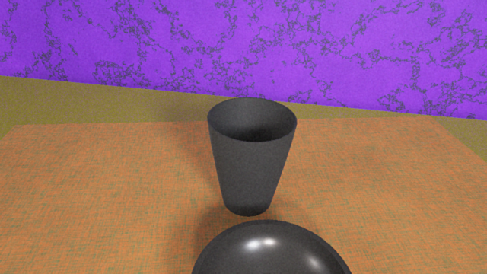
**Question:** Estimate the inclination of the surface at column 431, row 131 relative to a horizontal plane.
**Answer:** 0°

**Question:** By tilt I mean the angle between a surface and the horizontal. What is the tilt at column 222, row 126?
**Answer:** 83°

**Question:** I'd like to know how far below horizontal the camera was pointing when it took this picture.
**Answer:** 34°

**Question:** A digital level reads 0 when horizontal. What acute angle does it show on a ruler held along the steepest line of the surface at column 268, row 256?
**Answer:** 36°

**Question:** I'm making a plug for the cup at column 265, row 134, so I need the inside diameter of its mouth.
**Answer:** 77 mm

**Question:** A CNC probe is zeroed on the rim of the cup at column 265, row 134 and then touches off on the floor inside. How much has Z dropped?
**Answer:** 97 mm

